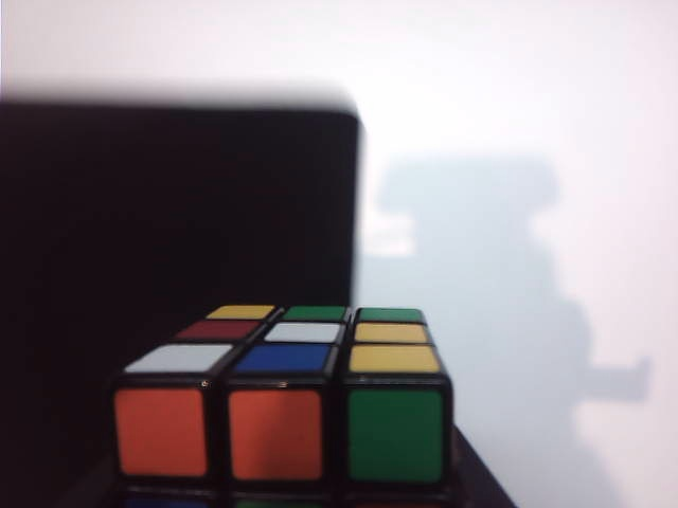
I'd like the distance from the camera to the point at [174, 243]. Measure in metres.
0.265
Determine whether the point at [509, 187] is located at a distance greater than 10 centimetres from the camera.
yes
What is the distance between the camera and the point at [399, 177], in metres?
0.248
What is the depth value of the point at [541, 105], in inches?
9.3
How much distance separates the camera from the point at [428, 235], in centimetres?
24.5
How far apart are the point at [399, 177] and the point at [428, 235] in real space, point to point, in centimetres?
3.4
